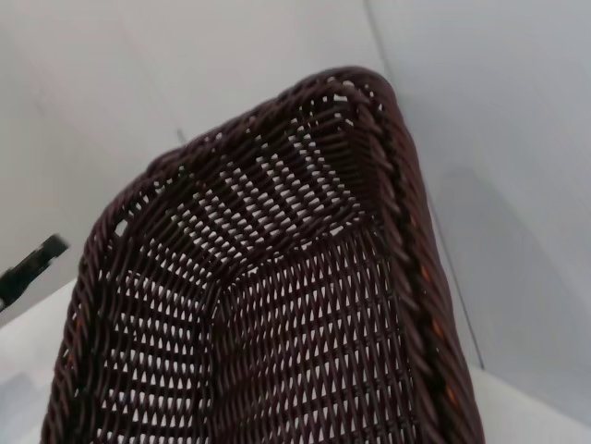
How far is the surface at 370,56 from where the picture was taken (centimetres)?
33.5 centimetres
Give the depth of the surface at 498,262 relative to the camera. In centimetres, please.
34.5 centimetres
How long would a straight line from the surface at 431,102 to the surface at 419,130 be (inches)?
1.0 inches
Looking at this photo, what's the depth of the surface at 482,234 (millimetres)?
342 millimetres
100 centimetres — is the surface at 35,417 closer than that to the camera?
Yes
